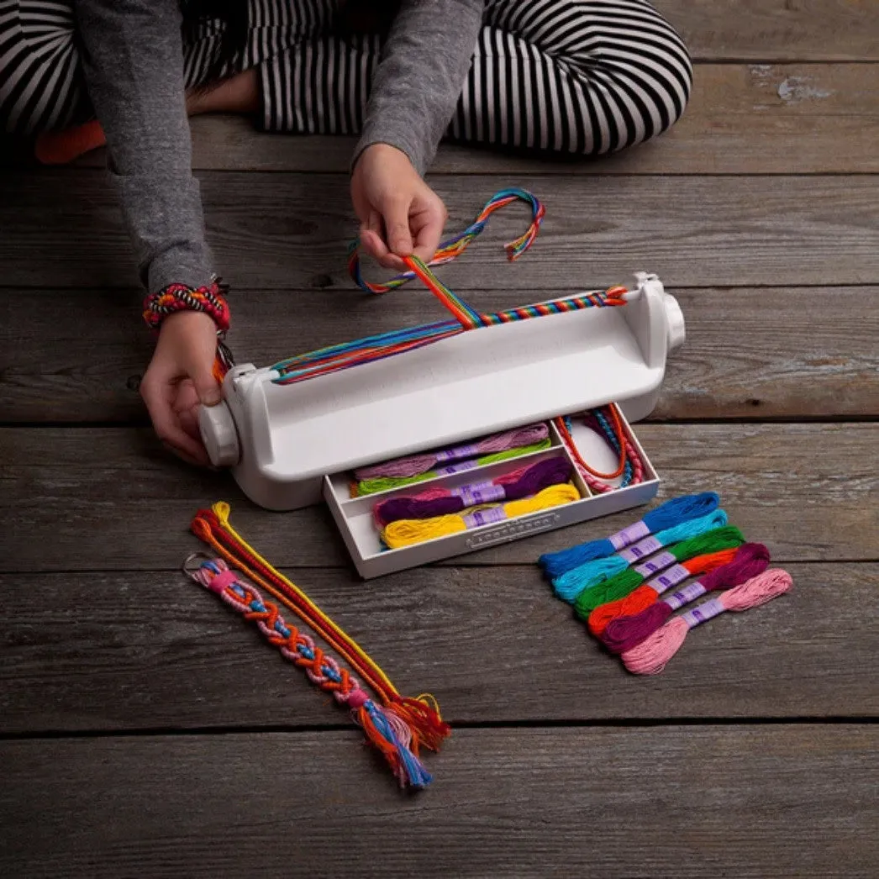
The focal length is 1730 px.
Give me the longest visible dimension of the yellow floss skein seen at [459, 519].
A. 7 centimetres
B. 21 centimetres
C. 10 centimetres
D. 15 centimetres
D

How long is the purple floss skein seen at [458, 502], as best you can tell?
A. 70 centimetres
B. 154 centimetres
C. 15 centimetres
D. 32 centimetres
C

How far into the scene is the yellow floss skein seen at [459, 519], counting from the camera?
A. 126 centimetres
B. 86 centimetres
A

